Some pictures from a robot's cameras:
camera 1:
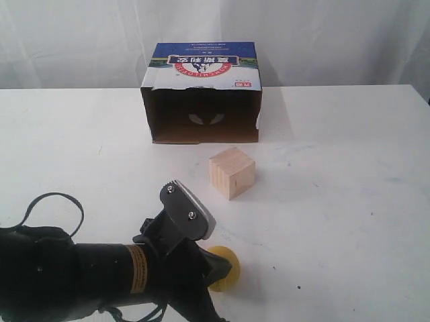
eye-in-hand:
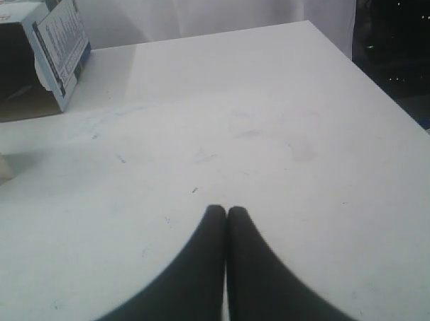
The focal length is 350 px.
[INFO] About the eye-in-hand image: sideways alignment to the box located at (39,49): left by 23.0 centimetres
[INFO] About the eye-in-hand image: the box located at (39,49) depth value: 44.3 centimetres
